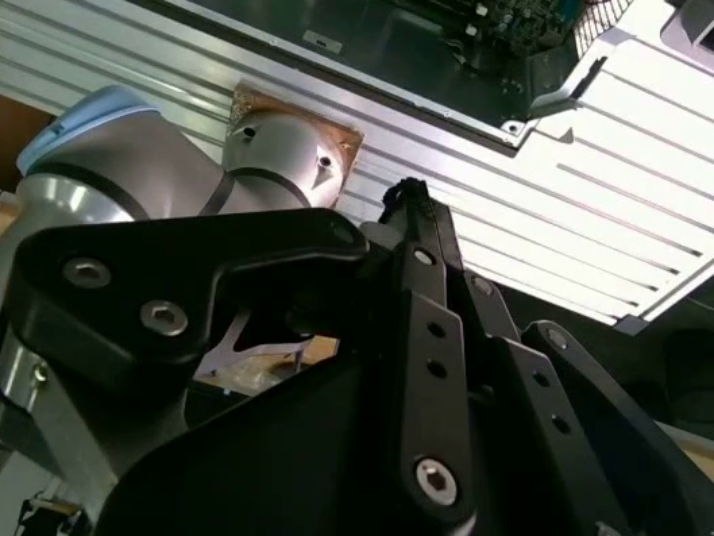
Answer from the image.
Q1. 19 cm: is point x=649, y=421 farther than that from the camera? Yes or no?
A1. no

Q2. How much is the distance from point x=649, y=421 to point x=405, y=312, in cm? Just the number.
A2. 5.4

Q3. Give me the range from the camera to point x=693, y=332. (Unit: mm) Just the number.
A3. 1998

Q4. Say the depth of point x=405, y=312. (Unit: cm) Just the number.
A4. 9.4

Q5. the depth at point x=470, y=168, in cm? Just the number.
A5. 63.5

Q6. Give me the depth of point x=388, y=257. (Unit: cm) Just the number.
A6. 12.3

